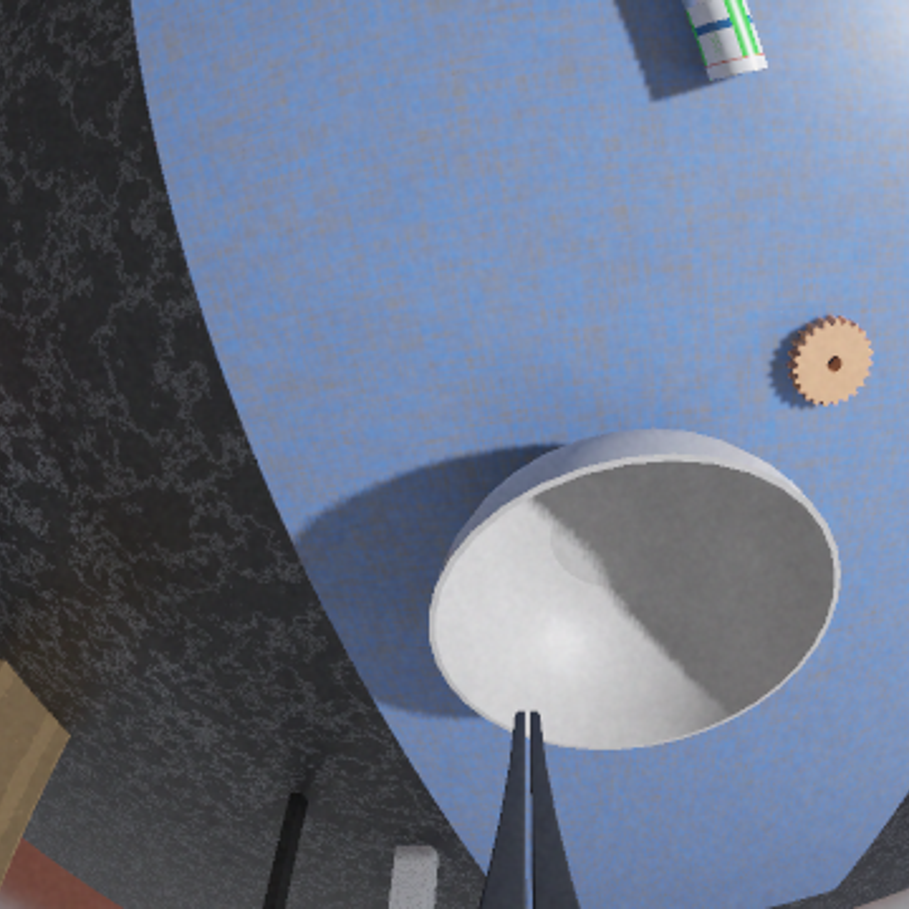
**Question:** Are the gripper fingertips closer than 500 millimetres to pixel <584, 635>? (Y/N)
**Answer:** Y

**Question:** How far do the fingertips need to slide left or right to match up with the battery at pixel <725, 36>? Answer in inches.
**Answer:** right by 3.2 inches

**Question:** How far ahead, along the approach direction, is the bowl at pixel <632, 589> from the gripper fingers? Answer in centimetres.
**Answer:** 19.8 centimetres

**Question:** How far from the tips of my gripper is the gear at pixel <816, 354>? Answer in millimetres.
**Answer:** 239 millimetres

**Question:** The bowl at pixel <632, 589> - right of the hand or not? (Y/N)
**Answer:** Y

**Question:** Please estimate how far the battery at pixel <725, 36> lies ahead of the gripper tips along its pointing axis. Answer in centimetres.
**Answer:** 16.7 centimetres

